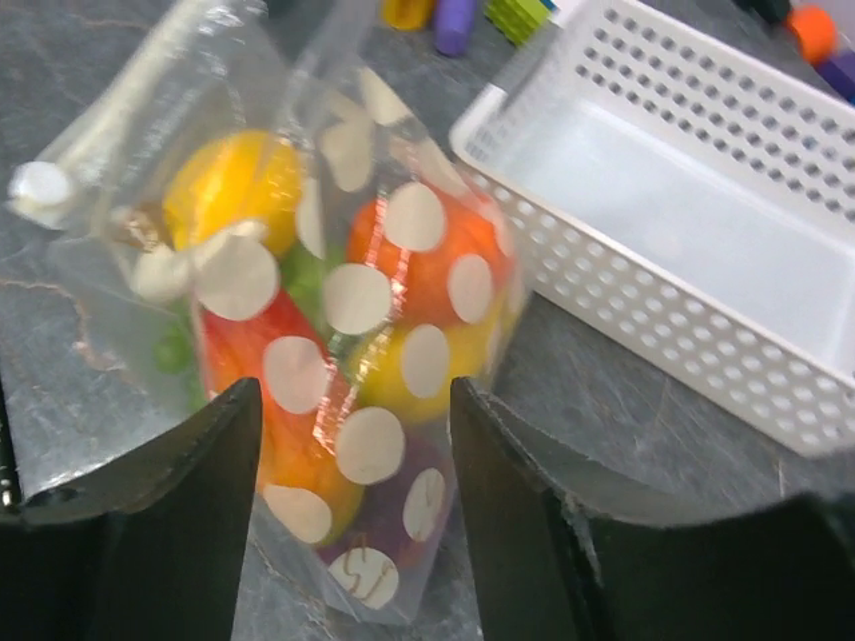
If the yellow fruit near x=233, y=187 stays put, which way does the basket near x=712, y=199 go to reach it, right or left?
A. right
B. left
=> B
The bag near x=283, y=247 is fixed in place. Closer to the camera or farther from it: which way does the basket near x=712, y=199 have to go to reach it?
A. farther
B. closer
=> B
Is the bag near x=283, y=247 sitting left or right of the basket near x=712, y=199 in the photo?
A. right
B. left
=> B
